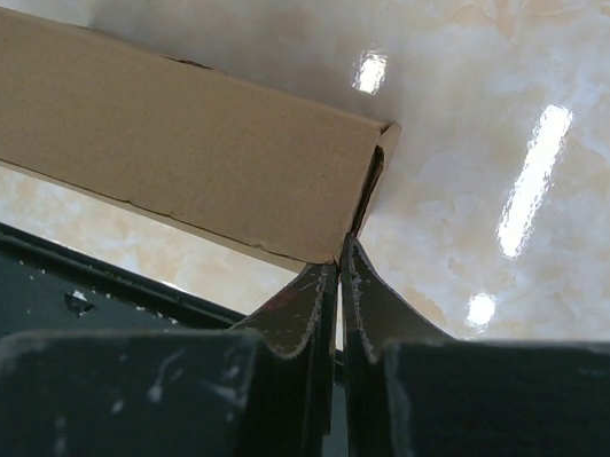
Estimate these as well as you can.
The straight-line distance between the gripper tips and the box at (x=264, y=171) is 1.4 in.
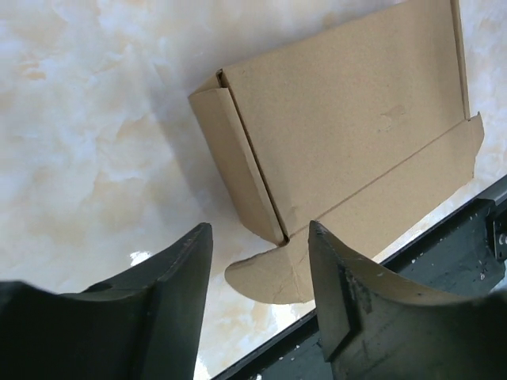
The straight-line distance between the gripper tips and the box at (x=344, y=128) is 3.0 in.
